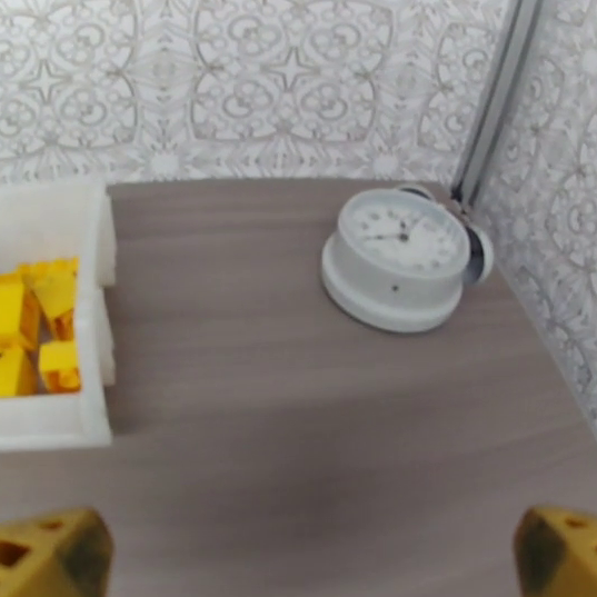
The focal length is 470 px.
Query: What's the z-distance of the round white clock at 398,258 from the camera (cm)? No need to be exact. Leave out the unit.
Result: 32
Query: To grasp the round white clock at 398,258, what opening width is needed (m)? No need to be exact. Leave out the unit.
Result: 0.11
